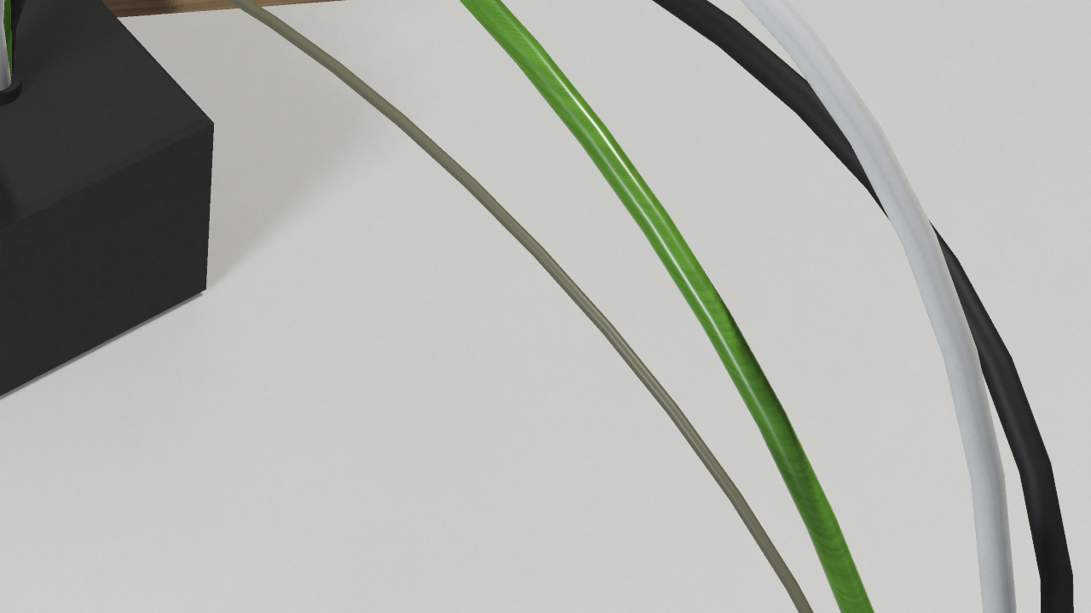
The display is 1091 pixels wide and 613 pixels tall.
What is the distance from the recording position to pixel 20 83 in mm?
1386

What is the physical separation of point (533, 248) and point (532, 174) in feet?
1.13

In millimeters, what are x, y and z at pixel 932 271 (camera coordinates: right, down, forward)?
(84, -8, 1055)

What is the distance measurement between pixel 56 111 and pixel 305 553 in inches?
5.73

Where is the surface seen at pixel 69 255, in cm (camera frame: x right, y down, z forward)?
(-13.7, -1.5, 139.1)

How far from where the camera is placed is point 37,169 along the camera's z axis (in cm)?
137.3

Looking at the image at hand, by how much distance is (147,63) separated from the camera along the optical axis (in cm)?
140.2

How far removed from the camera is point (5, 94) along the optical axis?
54.49 inches

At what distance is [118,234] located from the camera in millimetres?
1400

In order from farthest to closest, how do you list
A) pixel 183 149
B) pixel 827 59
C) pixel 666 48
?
1. pixel 666 48
2. pixel 183 149
3. pixel 827 59

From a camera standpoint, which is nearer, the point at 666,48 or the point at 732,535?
the point at 732,535

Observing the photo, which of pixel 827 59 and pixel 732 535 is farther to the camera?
pixel 732 535

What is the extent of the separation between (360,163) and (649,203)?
342 mm

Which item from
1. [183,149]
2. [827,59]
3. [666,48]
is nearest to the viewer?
[827,59]

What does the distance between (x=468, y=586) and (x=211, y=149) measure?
0.15m

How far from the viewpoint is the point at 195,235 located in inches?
56.14

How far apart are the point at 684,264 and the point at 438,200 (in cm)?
33.6

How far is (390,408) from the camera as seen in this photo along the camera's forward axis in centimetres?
142.9

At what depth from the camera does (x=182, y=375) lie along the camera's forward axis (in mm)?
1430

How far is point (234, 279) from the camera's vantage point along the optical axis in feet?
4.78

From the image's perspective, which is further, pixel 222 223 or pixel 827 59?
pixel 222 223

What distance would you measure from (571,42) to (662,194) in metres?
0.07

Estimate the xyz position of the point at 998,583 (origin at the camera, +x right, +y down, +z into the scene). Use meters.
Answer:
(0.102, 0.062, 1.089)
